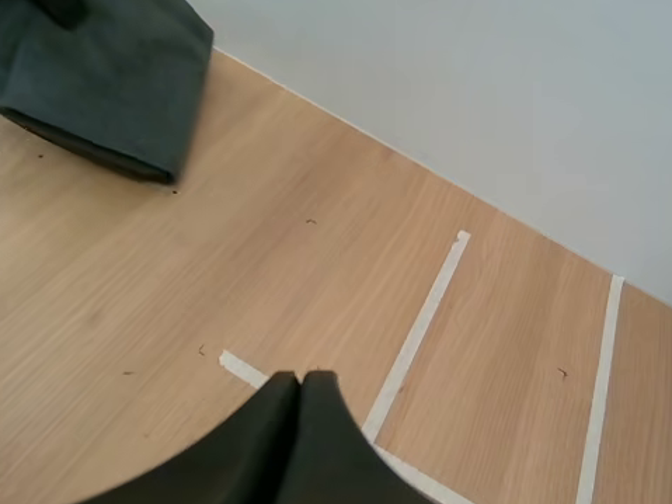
Is the gap between the camera and the spot at (153,228) smaller than 30 inches? Yes or no? Answer: yes
Checking: how far is the spot at (251,244) from my camera right now? (Unit: inches) Answer: 18.0 inches
How far would I have to move to get from the spot at (219,2) to the spot at (309,268) in a straight line? (Unit: inches) Answer: 12.2 inches
Estimate depth: the spot at (219,2). (Unit: inches) Answer: 22.3 inches
quick q: the spot at (552,261) under 10 inches from the cam? Yes or no? Answer: no
What's the distance from my viewpoint to the spot at (627,72)? (Unit: inches) Answer: 16.6 inches
At what distance from the camera does the spot at (309,268) appear? (Unit: inches) Answer: 18.0 inches
Estimate the camera's range to the spot at (49,76). (Unit: inches) Answer: 16.1 inches
